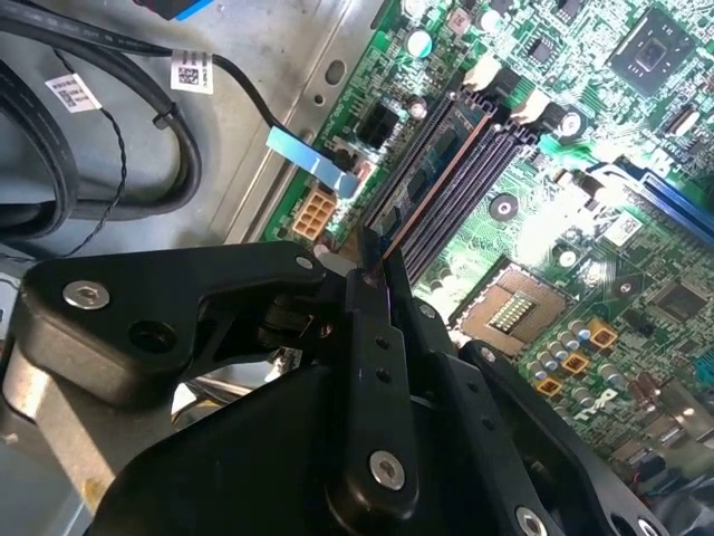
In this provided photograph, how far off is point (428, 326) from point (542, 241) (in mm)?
98

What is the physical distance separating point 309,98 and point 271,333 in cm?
10.1

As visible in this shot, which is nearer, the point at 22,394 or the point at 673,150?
the point at 22,394

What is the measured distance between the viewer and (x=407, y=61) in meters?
0.15

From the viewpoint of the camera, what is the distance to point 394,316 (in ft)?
0.40

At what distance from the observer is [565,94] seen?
0.526 feet

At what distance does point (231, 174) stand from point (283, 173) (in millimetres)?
23

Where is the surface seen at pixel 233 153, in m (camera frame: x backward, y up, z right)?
(-0.182, 0.047, -0.051)

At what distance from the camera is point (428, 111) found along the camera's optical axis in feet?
0.53

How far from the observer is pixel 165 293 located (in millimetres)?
79

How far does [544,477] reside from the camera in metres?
0.09

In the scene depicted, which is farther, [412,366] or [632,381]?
[632,381]

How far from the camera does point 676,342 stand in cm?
21.9

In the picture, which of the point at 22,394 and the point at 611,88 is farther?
the point at 611,88

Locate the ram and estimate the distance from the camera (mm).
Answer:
(428, 188), 169 mm

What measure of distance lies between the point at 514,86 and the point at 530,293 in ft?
0.31

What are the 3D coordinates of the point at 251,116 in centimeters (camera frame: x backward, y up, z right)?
(-17.5, 6.0, -4.2)

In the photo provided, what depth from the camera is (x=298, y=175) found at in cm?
17.4
